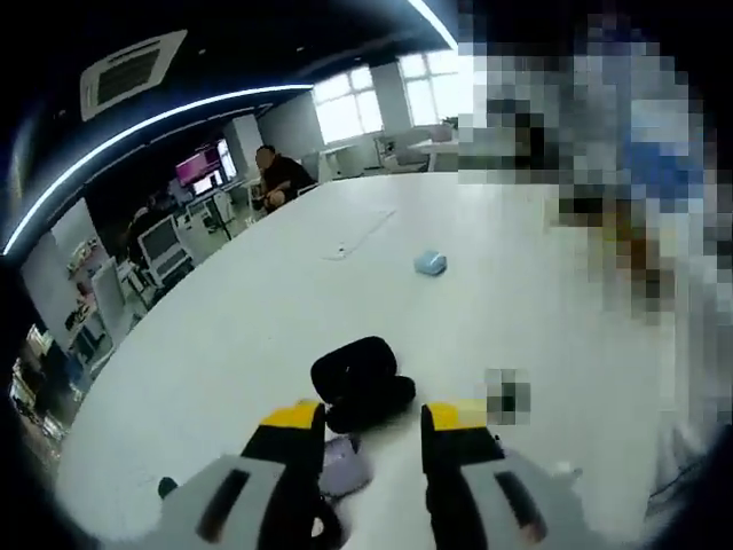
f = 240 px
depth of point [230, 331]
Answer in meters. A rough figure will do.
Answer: 0.39
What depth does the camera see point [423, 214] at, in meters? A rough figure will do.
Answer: 0.58
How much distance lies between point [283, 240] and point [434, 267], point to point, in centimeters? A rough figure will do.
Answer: 46
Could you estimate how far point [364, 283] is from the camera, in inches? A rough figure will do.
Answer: 16
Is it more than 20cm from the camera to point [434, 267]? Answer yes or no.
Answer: Yes.
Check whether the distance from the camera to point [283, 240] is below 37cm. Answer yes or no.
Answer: No.
